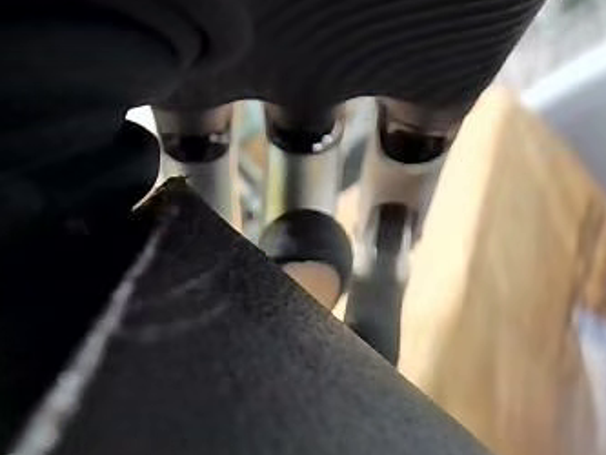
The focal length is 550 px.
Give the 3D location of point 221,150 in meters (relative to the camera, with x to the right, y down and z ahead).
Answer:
(-0.016, -0.015, 0.111)

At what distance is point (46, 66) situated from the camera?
0.047m

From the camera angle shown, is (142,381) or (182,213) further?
(182,213)

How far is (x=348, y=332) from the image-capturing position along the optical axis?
7.3 cm

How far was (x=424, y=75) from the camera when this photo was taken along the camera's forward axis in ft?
0.294

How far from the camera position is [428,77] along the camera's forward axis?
9.0cm

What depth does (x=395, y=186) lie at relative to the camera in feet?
0.410

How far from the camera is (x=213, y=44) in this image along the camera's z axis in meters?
0.065

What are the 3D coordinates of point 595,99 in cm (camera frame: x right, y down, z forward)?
(11.6, -4.9, 25.6)

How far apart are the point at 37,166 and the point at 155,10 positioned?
0.061 feet

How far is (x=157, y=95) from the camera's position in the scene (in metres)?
0.063

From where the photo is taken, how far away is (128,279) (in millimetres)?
55

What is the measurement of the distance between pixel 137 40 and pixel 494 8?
0.152 feet

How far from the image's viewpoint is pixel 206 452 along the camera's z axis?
4.3 centimetres

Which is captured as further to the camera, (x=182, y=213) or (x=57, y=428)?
(x=182, y=213)

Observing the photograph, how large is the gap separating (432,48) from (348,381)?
0.048 metres

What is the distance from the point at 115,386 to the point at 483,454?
0.047 meters

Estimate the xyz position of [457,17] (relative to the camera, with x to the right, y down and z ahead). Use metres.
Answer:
(0.019, -0.026, 0.079)
